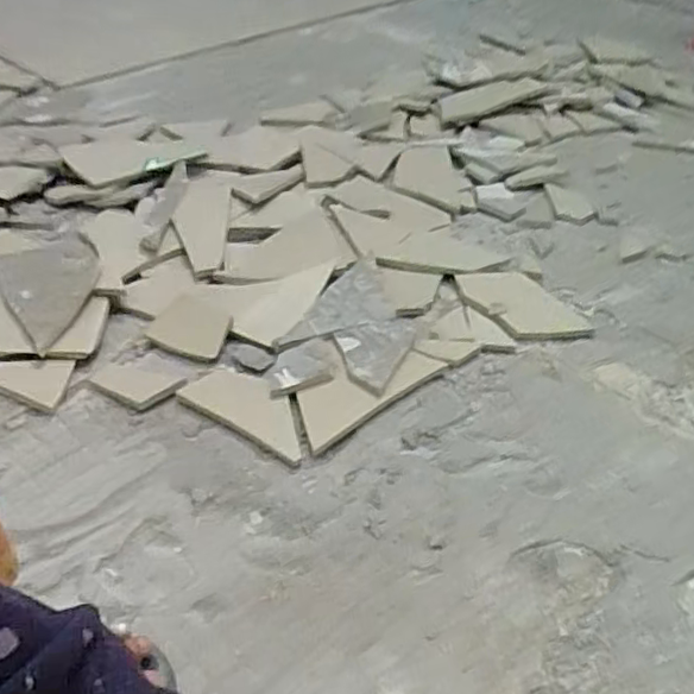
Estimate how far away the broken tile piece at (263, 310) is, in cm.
86.9
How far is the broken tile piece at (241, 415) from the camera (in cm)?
74.9
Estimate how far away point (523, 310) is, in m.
0.897
